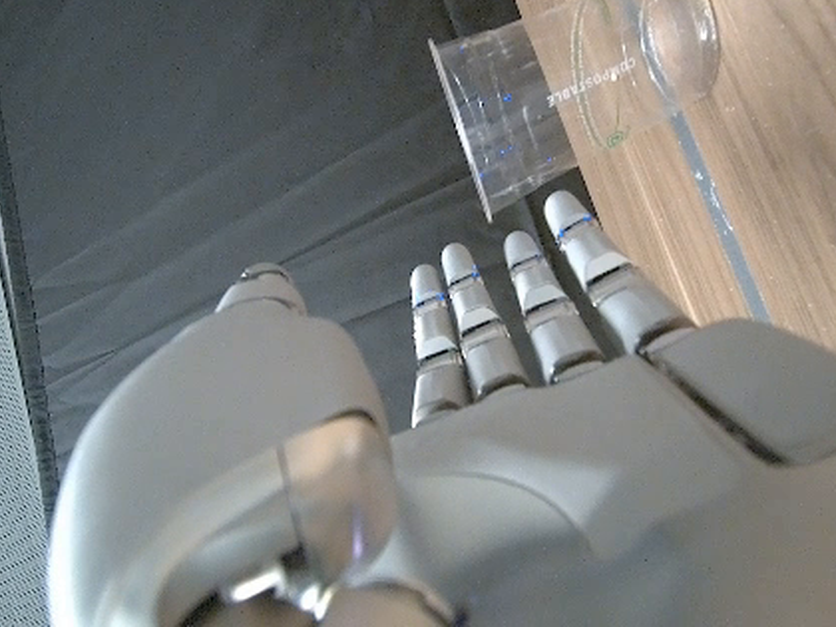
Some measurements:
distance camera to the cup (millimeters): 200
longest side of the cup (millimeters): 126
